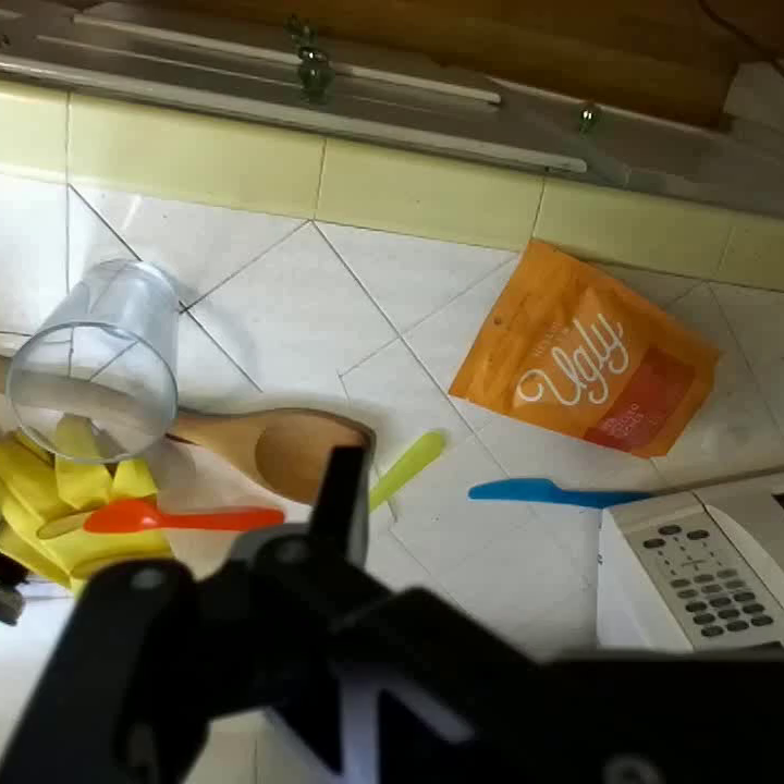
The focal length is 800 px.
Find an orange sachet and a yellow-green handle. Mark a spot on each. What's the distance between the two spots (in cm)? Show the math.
Orange sachet: pixel (584, 363), depth ≈ 60.5 cm
Yellow-green handle: pixel (429, 444), depth ≈ 63.9 cm
Difference across the image ≈ 13.3 cm
Depth difference = 63.9 − 60.5 = 3.4 cm
Distance = √(difference across the image² + depth difference²) = √(13.3² + 3.4²) = 13.7 cm
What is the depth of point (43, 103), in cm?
47.6
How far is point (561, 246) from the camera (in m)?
0.579
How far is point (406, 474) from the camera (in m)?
0.646
